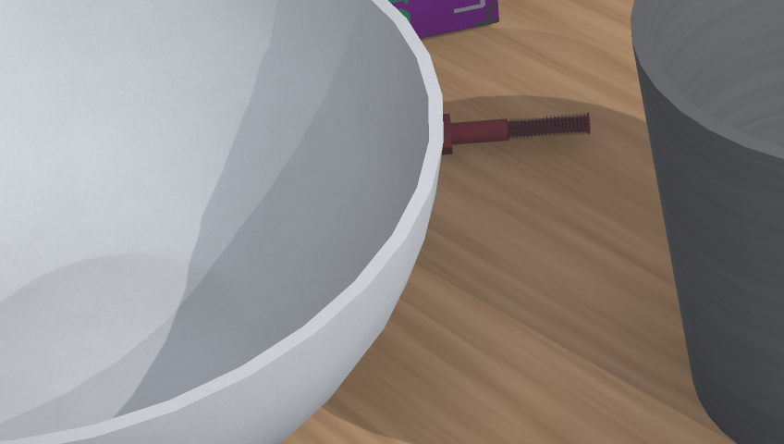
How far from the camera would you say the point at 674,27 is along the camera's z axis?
1.196 feet

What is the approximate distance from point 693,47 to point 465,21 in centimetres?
13.9

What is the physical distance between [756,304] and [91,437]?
0.13 m

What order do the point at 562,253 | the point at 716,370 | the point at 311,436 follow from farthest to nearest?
the point at 562,253, the point at 311,436, the point at 716,370

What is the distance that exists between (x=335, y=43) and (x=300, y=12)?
0.042 feet

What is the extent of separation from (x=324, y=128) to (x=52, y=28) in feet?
0.25

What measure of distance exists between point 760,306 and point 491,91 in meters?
0.16

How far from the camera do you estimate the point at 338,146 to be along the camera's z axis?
0.43 meters

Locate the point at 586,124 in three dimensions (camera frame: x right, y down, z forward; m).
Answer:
(0.050, -0.025, 0.466)

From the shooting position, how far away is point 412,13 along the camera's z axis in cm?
49.9

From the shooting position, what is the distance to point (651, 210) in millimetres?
448

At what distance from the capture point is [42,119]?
45.7 centimetres

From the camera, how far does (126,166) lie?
1.500 feet

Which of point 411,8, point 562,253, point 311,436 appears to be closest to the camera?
point 311,436

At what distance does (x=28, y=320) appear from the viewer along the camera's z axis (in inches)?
17.11

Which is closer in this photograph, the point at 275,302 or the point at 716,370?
the point at 716,370

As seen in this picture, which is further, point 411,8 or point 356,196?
point 411,8

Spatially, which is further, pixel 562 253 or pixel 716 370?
pixel 562 253

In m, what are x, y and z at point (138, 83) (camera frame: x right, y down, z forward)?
(-0.064, -0.035, 0.456)

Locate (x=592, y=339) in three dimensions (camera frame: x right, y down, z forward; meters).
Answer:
(0.046, 0.027, 0.418)

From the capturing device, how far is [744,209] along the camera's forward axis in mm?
328

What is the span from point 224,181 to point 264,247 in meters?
0.02

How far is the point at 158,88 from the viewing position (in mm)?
455
